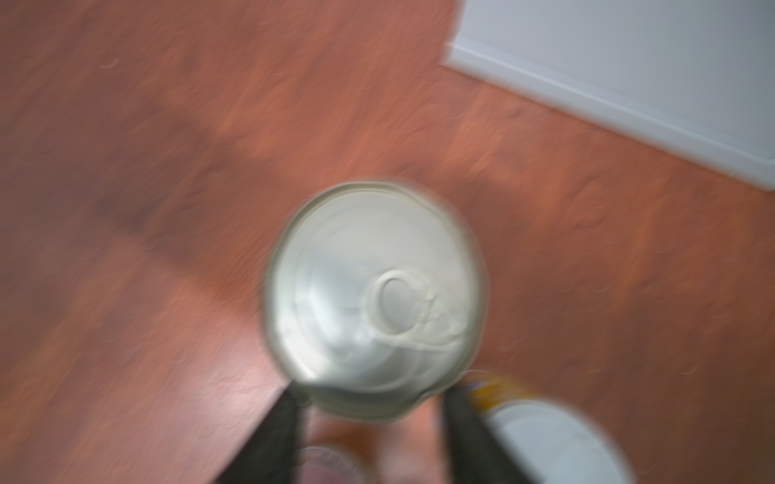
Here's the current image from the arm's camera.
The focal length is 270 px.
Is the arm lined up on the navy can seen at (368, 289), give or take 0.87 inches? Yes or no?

No

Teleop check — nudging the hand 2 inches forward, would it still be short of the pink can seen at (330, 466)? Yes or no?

No

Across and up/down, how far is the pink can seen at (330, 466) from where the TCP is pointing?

0.9 inches to the left / 3.7 inches down

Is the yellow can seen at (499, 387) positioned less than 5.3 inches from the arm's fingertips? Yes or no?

Yes

